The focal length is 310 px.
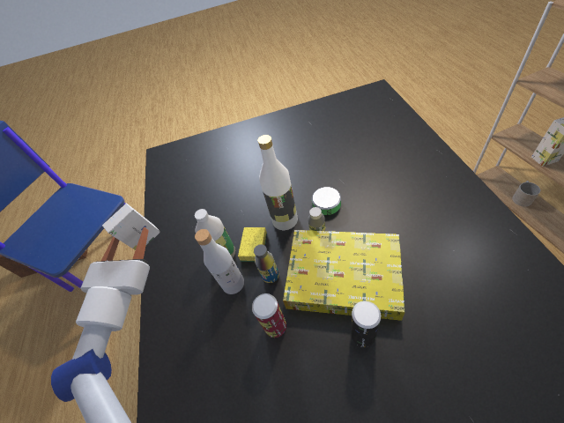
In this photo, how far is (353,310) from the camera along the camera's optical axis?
1.969ft

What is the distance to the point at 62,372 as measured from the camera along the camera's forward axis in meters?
0.48

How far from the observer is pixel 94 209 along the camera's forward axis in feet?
4.81

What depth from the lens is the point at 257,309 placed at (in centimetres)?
63.0

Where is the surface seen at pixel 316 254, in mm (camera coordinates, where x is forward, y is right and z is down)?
(780, 87, 106)

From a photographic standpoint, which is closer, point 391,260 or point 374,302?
point 374,302

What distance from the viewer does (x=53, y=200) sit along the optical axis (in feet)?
5.10

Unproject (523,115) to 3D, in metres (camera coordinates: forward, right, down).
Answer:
(1.543, 1.190, -0.475)

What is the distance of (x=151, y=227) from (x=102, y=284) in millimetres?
141

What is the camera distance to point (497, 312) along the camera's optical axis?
26.82 inches

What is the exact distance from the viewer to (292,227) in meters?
0.90

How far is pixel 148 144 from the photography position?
251.3 cm

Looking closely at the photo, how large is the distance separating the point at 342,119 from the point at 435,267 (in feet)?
2.12

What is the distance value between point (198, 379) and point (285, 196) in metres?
0.46

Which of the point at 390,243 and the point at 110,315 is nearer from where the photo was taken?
the point at 110,315

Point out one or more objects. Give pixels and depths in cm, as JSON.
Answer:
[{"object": "can", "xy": [327, 200], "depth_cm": 90.1}, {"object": "bottle", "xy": [219, 263], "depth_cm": 69.5}, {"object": "sponge", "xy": [250, 241], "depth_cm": 86.1}]

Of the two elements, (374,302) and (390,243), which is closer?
(374,302)

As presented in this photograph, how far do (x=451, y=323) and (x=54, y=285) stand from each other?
203.1 cm
